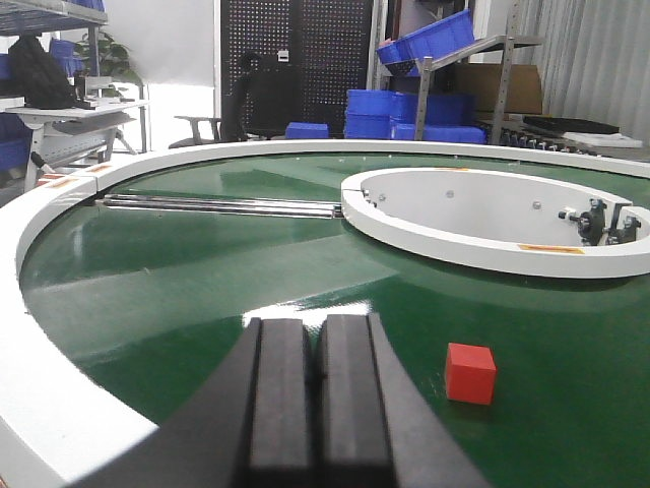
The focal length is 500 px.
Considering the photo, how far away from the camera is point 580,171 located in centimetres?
155.3

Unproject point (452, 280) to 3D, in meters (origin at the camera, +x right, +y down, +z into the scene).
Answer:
(0.185, 0.076, 0.669)

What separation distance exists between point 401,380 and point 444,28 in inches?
110.83

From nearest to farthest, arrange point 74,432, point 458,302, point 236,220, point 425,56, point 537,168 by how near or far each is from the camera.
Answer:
1. point 74,432
2. point 458,302
3. point 236,220
4. point 537,168
5. point 425,56

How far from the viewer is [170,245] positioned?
0.756m

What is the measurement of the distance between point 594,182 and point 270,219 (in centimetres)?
98.9

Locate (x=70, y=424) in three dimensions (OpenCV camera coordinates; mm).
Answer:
(-151, 125, 314)

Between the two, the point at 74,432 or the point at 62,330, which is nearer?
the point at 74,432

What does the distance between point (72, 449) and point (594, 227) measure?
101.4cm

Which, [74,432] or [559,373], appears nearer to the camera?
[74,432]

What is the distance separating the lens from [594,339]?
1.750 ft

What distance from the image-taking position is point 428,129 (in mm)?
2651

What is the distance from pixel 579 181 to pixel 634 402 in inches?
44.03

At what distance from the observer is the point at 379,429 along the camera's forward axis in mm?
82

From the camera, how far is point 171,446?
7.5 centimetres

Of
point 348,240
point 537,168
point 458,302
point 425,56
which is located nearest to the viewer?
point 458,302

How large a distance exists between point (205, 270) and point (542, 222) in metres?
0.830

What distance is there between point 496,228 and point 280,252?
2.301 ft

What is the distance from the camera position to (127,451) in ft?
0.248

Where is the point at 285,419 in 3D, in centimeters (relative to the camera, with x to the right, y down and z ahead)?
(-0.5, 3.2, 8.2)

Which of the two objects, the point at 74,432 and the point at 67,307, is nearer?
the point at 74,432

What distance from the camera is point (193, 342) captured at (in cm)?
49.5

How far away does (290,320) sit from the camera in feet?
0.362
